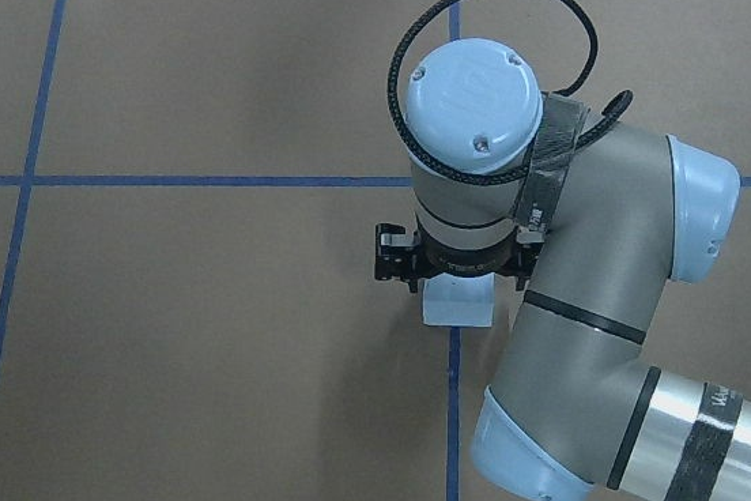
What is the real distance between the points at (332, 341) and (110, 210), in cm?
24.7
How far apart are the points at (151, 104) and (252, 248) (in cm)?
18.9
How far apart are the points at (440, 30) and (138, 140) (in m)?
0.315
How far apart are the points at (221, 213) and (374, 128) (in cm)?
16.6
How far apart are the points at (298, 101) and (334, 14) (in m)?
0.107
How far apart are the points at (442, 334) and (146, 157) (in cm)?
33.2
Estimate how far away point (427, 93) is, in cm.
51.5
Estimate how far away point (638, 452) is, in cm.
51.8
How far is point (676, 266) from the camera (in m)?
0.538
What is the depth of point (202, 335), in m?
0.846
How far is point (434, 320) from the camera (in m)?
0.840
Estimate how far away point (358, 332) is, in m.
0.847
